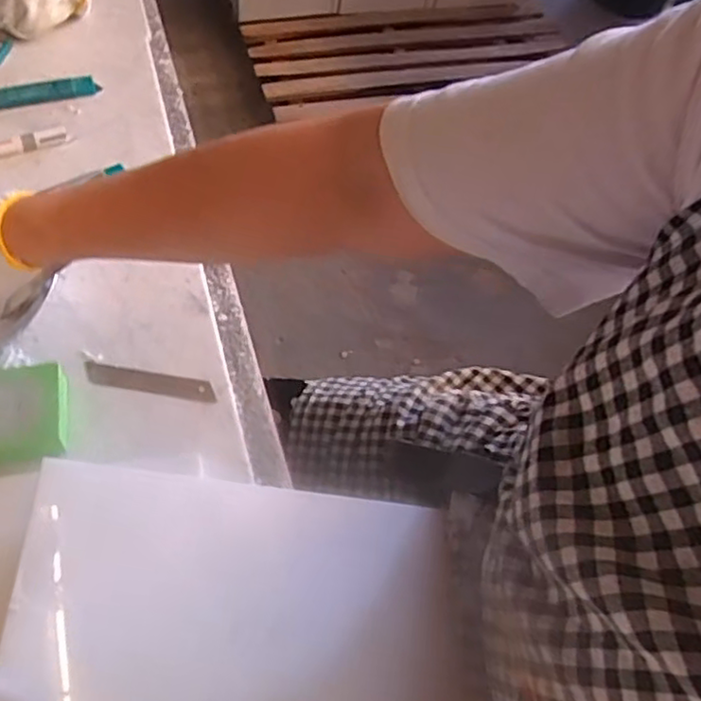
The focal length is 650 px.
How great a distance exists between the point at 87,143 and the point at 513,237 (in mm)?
445

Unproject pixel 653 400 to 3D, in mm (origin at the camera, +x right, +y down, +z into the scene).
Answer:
(101, 17, 240)

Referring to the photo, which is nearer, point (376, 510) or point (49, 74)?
point (376, 510)

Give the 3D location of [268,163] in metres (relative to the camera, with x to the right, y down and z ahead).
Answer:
(-0.045, -0.099, 0.338)

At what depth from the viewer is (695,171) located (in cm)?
25.6

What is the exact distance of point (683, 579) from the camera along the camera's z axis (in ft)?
0.76

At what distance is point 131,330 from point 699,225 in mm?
380

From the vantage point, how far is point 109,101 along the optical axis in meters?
0.62

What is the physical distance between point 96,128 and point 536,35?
1.79 meters

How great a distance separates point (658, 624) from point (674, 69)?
0.19 m

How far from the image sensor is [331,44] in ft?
6.07

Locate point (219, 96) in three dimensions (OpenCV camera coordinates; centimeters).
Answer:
(-35.7, -68.4, 170.3)

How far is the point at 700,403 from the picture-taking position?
0.22m

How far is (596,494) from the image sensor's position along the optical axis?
0.26 m

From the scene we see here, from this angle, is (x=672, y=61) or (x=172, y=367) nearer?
(x=672, y=61)

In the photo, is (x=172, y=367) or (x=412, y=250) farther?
(x=172, y=367)

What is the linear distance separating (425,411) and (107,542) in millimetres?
281

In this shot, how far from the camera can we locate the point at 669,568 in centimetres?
23.5

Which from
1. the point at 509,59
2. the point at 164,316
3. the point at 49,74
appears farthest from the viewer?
the point at 509,59

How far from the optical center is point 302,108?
171.7 cm

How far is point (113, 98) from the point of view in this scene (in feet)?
2.06

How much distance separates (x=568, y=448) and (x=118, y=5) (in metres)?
0.72

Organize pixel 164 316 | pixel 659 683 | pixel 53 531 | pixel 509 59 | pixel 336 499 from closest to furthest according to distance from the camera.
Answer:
pixel 659 683 < pixel 53 531 < pixel 336 499 < pixel 164 316 < pixel 509 59
